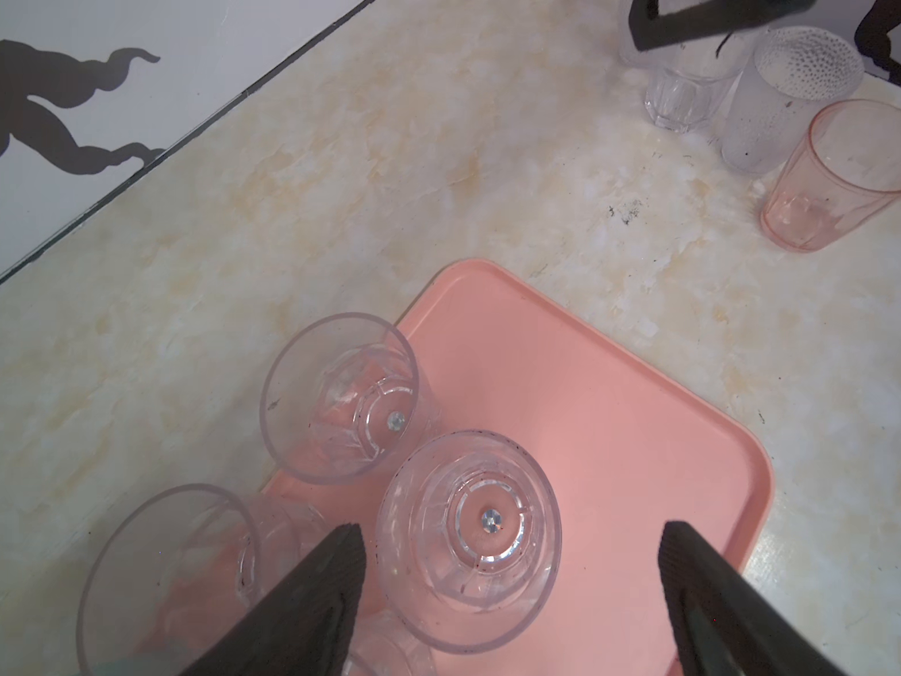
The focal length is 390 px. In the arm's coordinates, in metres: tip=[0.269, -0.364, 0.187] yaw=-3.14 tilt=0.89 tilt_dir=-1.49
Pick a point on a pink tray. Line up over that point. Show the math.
Pink tray: at (645, 458)
Spot straight below the gripper: (528, 526)
Gap right in the image ≈ 0.080 m
Gap up in the image ≈ 0.039 m
Image right, in the arm's axes = (cos(yaw), sin(yaw)) = (cos(-3.14), sin(-3.14)) = (-1.000, -0.002)
Image up, in the arm's axes = (-sin(yaw), cos(yaw)) = (0.002, -1.000)
Move = gap right · image right + gap up · image up = 0.080 · (-1.000, -0.002) + 0.039 · (0.002, -1.000) = (-0.080, -0.039) m
Goal = tip + move = (0.269, -0.364) + (-0.080, -0.039) = (0.189, -0.403) m
Distance to move = √((-0.080)² + (-0.039)²) = 0.089 m
Already lined up (within 0.02 m)? 0.089 ≥ 0.02, so no
